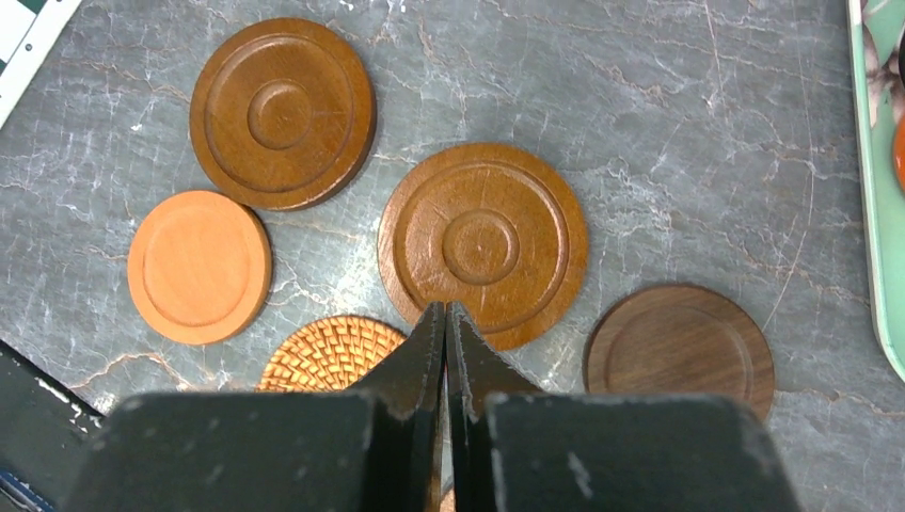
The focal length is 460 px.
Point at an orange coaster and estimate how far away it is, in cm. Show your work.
Pixel: (199, 253)
Edges: (199, 191), (199, 344)
Span in the image = 344 - 191 = 153 px
True span ~ 8.8 cm
Depth = focal length * true span / span in the image = 460 * 8.8 / 153 = 26.5 cm
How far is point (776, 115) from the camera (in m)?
0.23
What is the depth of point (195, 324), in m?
0.27
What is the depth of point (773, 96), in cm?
23.3
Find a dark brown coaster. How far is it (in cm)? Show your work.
Pixel: (677, 341)
Edges: (596, 331), (771, 359)
Span in the image = sqrt((771 - 596)**2 + (359 - 331)**2) = 177 px
True span ~ 8.3 cm
Depth = focal length * true span / span in the image = 460 * 8.3 / 177 = 21.6 cm
